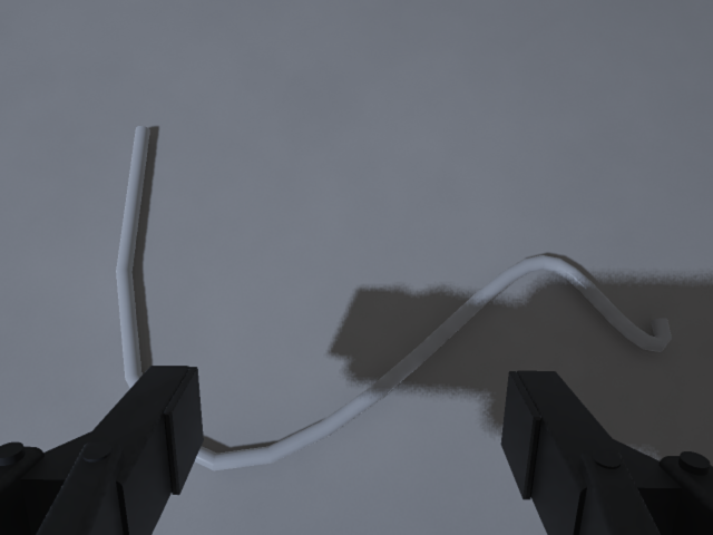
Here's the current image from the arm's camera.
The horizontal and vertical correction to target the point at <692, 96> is one hundred forty-four millimetres to the right and sixty-nine millimetres up.
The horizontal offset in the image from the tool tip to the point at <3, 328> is one hundred twenty-four millimetres to the left.
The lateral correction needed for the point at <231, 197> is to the left.
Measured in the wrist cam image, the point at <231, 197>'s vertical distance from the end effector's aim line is thirty-two millimetres up.
